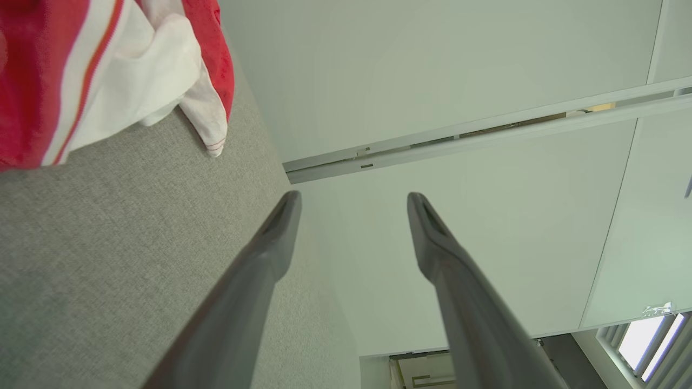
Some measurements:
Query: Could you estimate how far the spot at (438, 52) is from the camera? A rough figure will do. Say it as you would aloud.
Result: sixty-one centimetres
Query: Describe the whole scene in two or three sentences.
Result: Two dark gripper fingers reach into view above a grey, textured surface. A crumpled red and white striped cloth lies in the upper left corner. Large pale panels with a gap between them fill much of the right side, and a bright window with slats is in the lower right corner.
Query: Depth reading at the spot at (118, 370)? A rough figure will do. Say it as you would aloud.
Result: fourteen centimetres
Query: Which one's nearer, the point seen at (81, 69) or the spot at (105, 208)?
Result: the point seen at (81, 69)
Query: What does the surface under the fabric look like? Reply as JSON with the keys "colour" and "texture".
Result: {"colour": "grey", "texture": "finely woven or speckled"}
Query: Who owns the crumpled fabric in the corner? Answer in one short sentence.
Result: The photo can't show who owns it.
